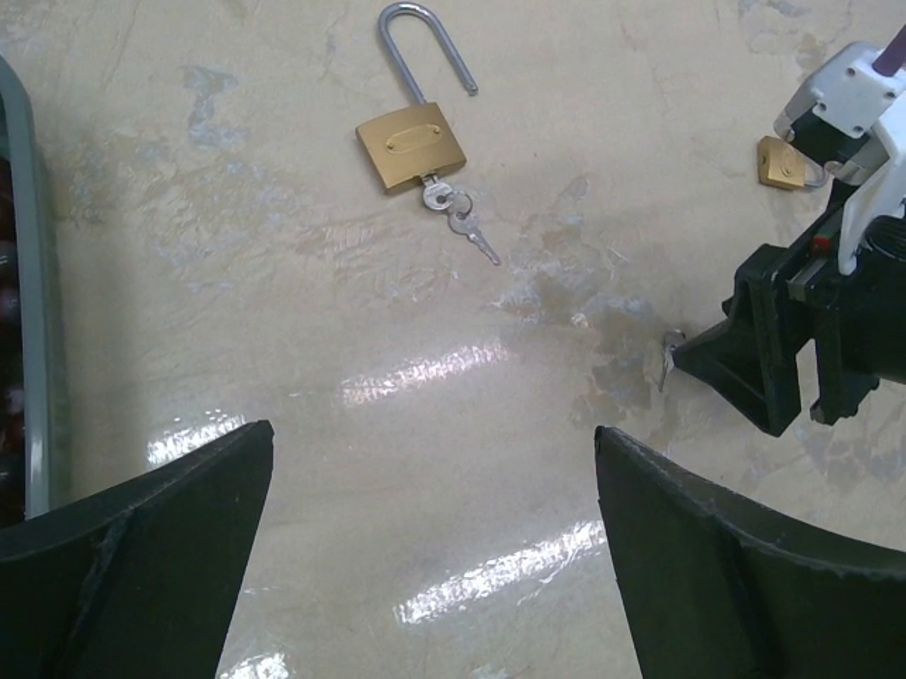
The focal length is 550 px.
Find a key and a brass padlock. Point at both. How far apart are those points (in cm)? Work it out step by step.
Key: pixel (463, 222), depth ≈ 35.4 cm
Brass padlock: pixel (782, 163), depth ≈ 40.8 cm
Offset in the image plane ≈ 24.5 cm
Depth offset = 40.8 - 35.4 = 5.4 cm
Straight-line distance = √(offset in the image plane² + depth offset²) = √(24.5² + 5.4²) = 25.1 cm
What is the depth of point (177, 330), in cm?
30.4
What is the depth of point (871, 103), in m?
0.190
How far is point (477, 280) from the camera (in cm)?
34.8
